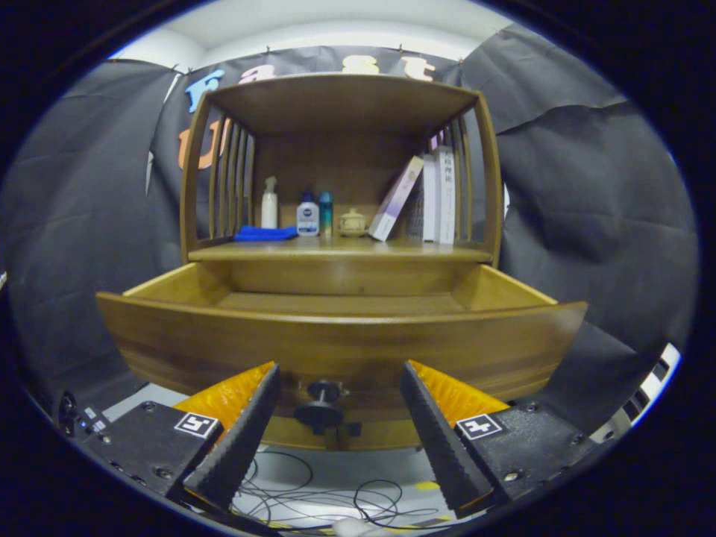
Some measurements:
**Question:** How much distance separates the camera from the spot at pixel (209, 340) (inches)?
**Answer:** It's roughly 6.0 inches from the lens.

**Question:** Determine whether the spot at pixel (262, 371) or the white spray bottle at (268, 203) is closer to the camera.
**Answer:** The closer one is the spot at pixel (262, 371).

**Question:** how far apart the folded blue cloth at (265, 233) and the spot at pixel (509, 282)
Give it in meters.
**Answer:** Roughly 0.512 meters in a straight line.

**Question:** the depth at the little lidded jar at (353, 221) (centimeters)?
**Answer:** It's about 61.2 centimeters away.

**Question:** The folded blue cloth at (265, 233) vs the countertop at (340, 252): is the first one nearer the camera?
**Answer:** no

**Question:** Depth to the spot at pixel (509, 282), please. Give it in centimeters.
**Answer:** It's roughly 28.3 centimeters from the lens.

